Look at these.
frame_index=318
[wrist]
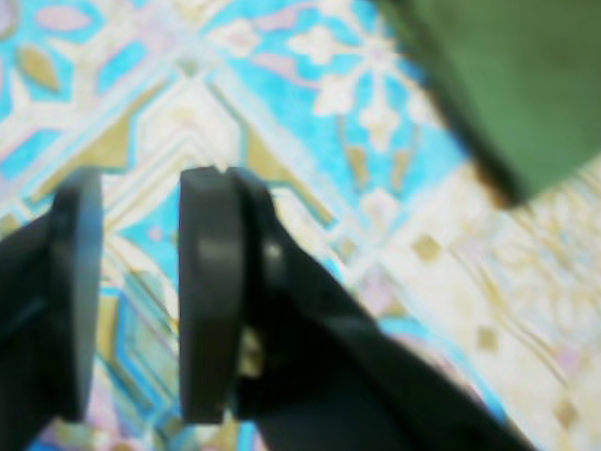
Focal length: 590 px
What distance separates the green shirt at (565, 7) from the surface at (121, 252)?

~17 centimeters

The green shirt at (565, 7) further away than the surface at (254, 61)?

Yes

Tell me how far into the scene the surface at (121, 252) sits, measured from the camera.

~17 centimeters

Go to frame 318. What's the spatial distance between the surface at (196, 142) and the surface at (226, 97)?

~2 centimeters

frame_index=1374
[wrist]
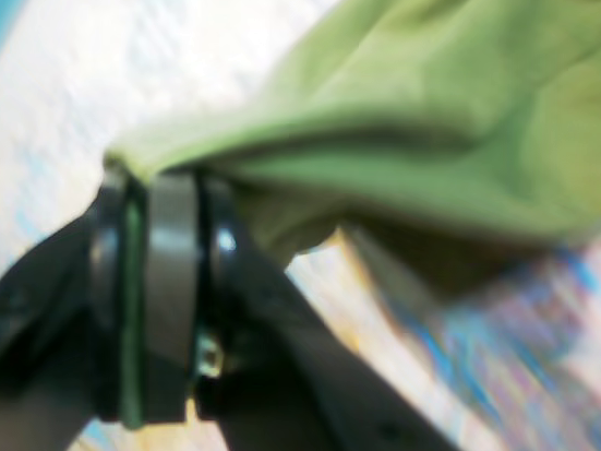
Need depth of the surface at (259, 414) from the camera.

~8 centimeters

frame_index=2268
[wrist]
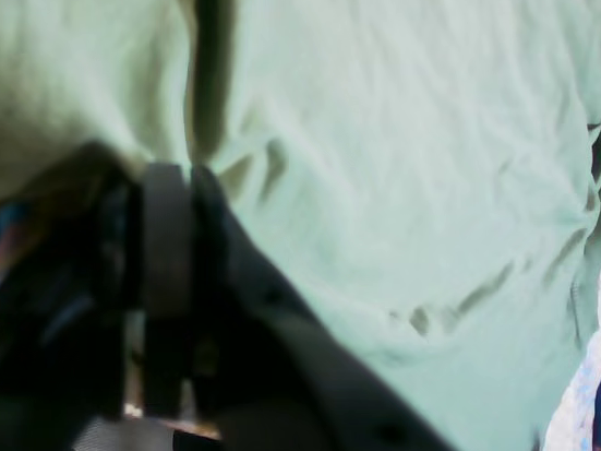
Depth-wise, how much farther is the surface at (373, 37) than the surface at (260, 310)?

~19 centimeters

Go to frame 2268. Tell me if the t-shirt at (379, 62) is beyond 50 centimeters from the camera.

No

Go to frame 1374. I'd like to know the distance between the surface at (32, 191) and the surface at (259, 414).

~67 centimeters

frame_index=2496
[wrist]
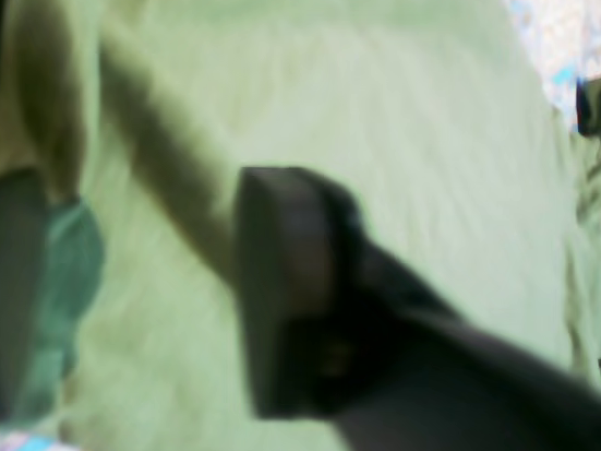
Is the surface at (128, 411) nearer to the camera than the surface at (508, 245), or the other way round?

The surface at (128, 411)

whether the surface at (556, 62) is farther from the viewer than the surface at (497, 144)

Yes

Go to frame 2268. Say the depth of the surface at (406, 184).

~31 centimeters

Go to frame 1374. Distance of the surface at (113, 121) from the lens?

~60 centimeters

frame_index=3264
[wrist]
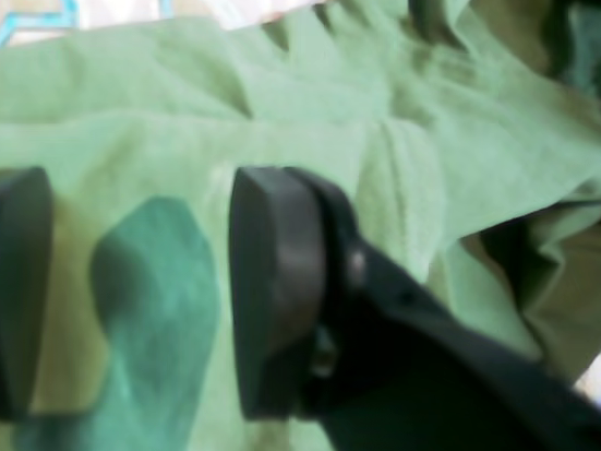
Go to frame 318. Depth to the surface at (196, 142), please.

~19 centimeters

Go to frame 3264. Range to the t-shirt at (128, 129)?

~13 centimeters

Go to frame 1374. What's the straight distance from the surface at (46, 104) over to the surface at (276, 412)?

~70 centimeters

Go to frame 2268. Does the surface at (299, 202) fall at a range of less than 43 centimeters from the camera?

Yes

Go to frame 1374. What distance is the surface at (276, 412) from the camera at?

~8 centimeters

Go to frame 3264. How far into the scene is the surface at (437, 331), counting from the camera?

~8 centimeters

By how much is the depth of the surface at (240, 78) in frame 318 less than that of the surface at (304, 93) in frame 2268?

5 centimeters

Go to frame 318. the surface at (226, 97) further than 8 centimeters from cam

Yes

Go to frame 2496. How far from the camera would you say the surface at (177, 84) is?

~17 centimeters

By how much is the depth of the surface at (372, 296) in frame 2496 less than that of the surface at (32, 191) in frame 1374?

59 centimeters

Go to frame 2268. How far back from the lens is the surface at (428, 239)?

~34 centimeters

